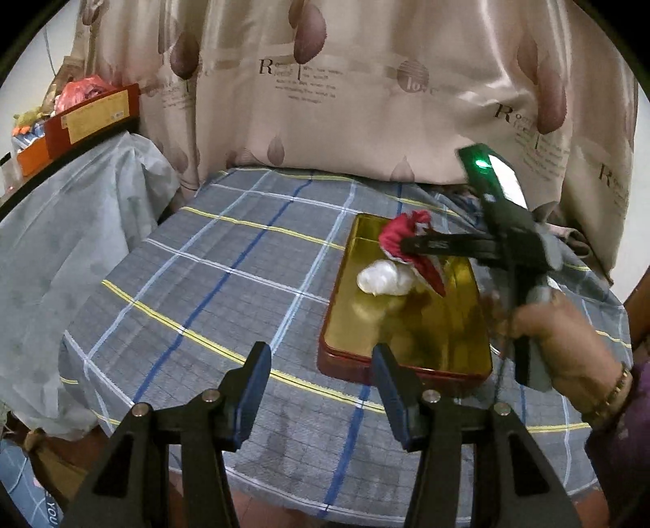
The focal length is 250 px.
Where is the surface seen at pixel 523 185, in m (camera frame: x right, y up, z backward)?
(0.407, 0.192, -0.351)

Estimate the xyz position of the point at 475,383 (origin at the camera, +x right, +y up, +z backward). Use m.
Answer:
(0.152, -0.101, -0.196)

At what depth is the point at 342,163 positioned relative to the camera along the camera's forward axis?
1.597 feet

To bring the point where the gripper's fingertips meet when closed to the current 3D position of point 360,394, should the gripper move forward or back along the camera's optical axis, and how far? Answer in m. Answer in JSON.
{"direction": "forward", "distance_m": 0.094}

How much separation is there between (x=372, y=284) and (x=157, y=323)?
0.27 meters

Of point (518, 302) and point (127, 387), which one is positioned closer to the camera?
point (518, 302)

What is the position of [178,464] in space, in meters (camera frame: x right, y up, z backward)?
(-0.130, -0.167, -0.153)

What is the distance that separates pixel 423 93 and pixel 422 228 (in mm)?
337

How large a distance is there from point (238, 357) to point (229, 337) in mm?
27

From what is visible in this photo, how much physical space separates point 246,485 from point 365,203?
1.606 ft

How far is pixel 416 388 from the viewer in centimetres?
8.1

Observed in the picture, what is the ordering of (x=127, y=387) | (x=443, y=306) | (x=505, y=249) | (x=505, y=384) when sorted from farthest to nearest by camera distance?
(x=443, y=306) → (x=505, y=384) → (x=127, y=387) → (x=505, y=249)

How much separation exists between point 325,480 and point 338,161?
1.746 feet

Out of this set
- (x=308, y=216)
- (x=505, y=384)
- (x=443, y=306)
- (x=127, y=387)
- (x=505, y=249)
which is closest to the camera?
(x=505, y=249)

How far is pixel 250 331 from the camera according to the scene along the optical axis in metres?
0.27

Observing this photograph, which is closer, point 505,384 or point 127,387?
point 127,387

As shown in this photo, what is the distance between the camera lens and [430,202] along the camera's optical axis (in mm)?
477

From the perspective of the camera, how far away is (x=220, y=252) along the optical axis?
1.160 feet

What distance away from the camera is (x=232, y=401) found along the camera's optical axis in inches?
3.02

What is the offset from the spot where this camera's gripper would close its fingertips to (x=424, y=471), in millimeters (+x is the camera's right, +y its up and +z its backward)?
(27, -15, 84)

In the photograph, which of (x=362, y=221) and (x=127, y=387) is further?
(x=362, y=221)

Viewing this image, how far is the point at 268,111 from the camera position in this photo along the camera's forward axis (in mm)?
472

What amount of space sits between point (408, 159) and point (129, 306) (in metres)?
0.55

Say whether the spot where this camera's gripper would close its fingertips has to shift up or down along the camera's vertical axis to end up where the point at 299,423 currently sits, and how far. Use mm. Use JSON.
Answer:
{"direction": "down", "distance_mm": 95}

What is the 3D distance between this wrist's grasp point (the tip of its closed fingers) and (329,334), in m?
0.14

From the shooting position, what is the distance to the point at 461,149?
16.8cm

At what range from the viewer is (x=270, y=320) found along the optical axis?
0.28 m
